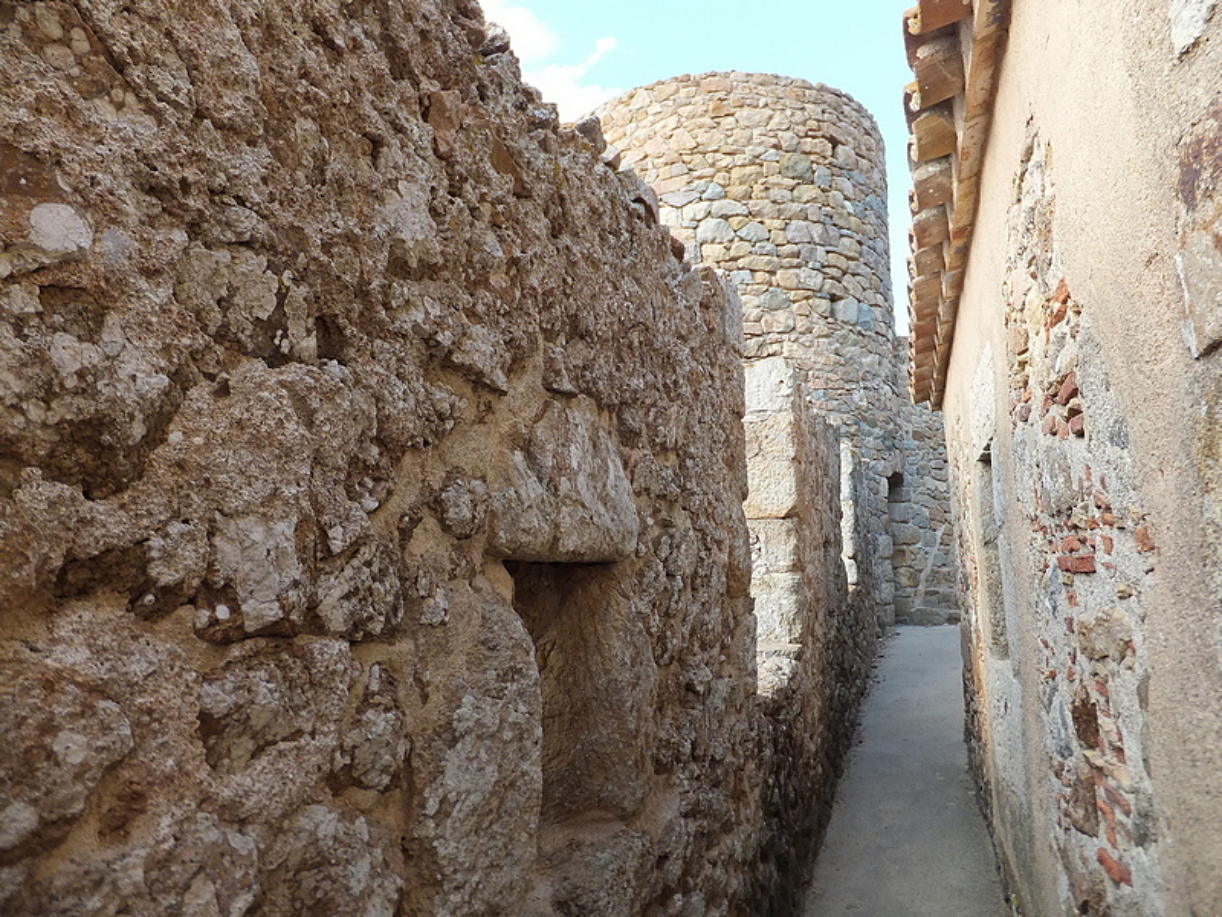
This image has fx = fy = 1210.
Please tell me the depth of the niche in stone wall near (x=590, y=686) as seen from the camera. 223cm.
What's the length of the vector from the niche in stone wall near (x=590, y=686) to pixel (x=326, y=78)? 115cm.
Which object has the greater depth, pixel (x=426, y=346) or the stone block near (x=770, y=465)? The stone block near (x=770, y=465).
